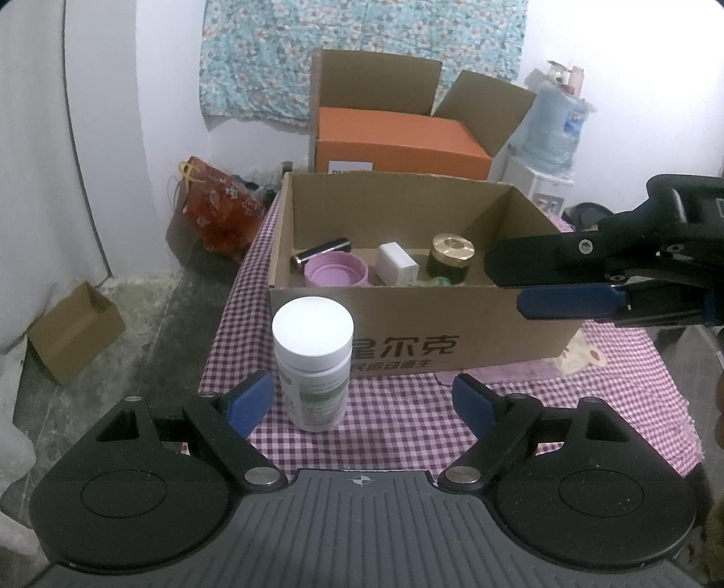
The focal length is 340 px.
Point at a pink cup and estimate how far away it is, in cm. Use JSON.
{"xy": [336, 270], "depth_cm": 39.4}
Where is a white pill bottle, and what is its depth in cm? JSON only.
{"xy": [313, 363], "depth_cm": 19.3}
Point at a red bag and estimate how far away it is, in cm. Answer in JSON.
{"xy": [217, 204], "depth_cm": 93.6}
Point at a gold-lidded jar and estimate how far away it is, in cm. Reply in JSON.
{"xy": [451, 260], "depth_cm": 39.0}
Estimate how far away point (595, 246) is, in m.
0.084
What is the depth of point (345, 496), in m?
0.056
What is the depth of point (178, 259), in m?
1.058
